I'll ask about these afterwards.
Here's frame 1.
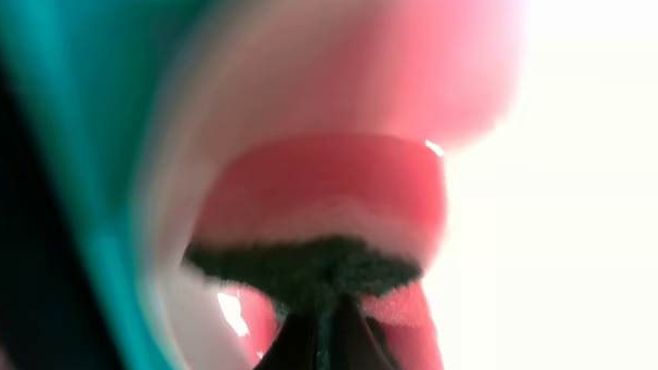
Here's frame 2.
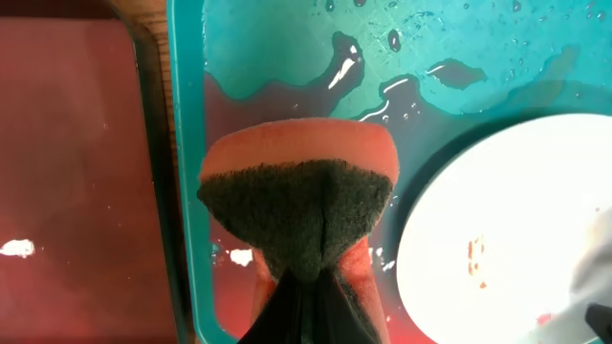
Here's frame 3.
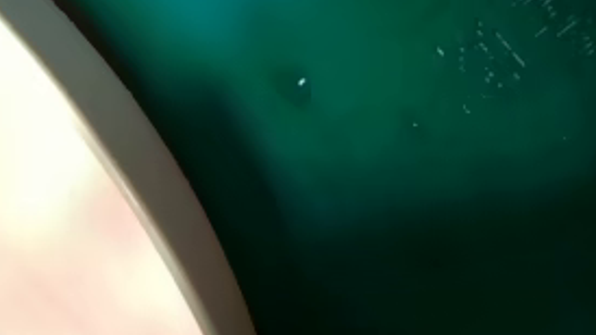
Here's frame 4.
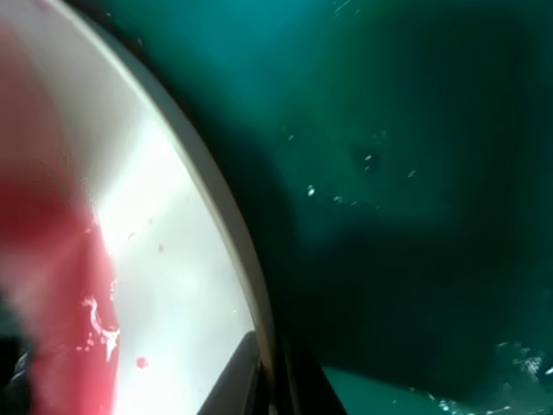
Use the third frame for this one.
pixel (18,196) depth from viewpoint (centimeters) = 11.1
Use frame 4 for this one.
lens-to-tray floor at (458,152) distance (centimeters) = 7.9
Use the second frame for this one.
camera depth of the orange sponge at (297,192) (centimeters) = 9.2
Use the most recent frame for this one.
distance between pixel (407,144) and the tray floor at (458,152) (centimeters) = 0.9
